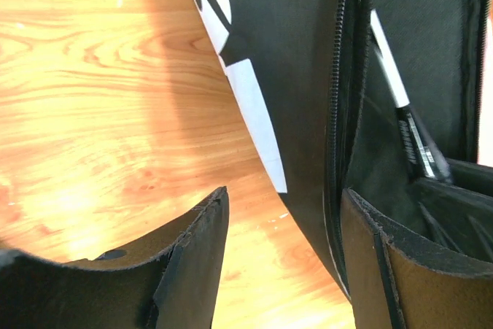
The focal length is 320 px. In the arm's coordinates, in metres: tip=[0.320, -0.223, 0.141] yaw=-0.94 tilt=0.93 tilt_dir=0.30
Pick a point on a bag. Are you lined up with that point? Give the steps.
Bag: pixel (472, 237)
Where the gripper would land if it went straight down: (222, 172)
Error right in the image: about 0.099 m
Error up in the image: about -0.025 m
Image right, in the arm's axes = (cos(yaw), sin(yaw)) = (cos(-0.94), sin(-0.94)) = (0.590, -0.808)
Image up, in the arm's axes = (-sin(yaw), cos(yaw)) = (0.808, 0.590)
Move = error right * image right + error up * image up = 0.099 * (0.590, -0.808) + (-0.025) * (0.808, 0.590) = (0.038, -0.095) m
New position = tip + move = (0.320, -0.223) + (0.038, -0.095) = (0.358, -0.318) m
Distance to move = sqrt(0.038^2 + (-0.095)^2) = 0.102 m
Lined up (within 0.02 m)? 0.102 >= 0.02, so no
